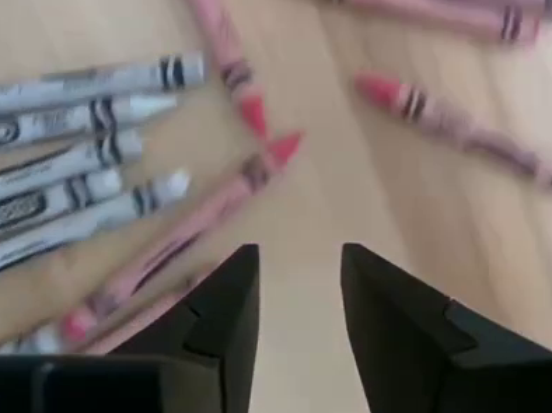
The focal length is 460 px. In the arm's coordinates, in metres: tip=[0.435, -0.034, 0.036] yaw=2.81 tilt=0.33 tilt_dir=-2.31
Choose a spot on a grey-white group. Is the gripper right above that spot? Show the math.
Grey-white group: pixel (0, 193)
Going straight down, the gripper lands at: (281, 232)
Offset right in the image ≈ -0.081 m
Offset up in the image ≈ 0.014 m
Image right, in the arm's axes = (cos(yaw), sin(yaw)) = (cos(2.81), sin(2.81)) = (-0.946, 0.326)
Image up, in the arm's axes = (-sin(yaw), cos(yaw)) = (-0.326, -0.946)
Move = offset right × image right + offset up × image up = -0.081 × (-0.946, 0.326) + 0.014 × (-0.326, -0.946) = (0.072, -0.040) m
Goal = tip + move = (0.435, -0.034) + (0.072, -0.040) = (0.507, -0.074) m
Length of the move = √(0.072² + (-0.040)²) = 0.082 m
Lined up (within 0.02 m)? 0.082 ≥ 0.02, so no
